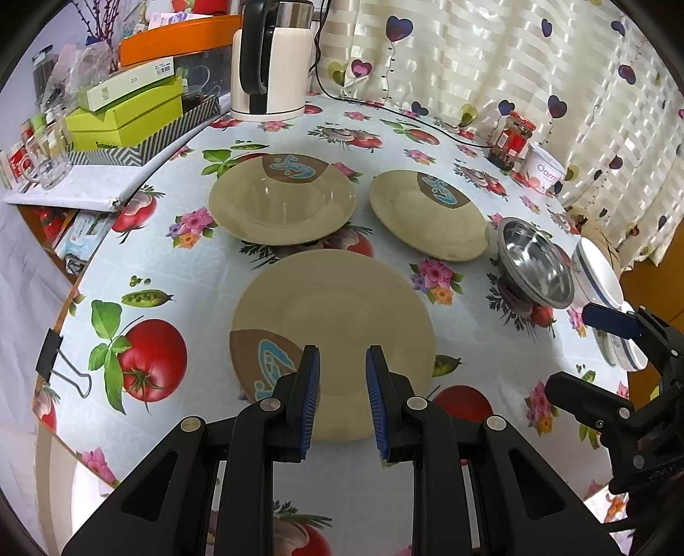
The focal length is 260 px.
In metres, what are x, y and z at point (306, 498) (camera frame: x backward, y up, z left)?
(-0.127, -0.134, 0.021)

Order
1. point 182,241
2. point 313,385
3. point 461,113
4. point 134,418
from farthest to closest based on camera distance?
point 461,113 → point 182,241 → point 134,418 → point 313,385

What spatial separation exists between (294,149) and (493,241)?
29.4cm

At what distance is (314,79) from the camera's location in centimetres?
46.7

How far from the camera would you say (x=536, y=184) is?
441 millimetres

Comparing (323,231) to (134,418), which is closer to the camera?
(134,418)

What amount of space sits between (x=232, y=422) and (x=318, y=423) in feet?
0.288

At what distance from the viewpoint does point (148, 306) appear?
17.7 centimetres

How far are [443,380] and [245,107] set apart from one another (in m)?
0.479

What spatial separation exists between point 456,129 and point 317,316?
0.617 meters

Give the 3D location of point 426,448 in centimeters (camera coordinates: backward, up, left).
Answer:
(-5.8, -4.3, -2.3)

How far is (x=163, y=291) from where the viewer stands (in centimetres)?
18.7

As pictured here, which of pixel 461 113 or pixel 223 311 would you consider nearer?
pixel 223 311

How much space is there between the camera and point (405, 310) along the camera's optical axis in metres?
0.204

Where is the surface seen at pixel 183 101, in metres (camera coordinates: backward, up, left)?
(-0.330, 0.344, 0.289)

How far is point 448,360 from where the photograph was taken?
0.197 meters

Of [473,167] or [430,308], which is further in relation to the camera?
[473,167]

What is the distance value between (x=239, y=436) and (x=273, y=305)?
0.133m

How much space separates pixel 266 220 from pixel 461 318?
201 mm

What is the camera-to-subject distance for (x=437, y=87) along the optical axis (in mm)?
438

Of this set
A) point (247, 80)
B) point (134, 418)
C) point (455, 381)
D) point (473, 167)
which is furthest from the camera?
point (473, 167)

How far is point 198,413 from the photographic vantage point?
0.145 meters

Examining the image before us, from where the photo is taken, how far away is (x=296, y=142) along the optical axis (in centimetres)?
34.0
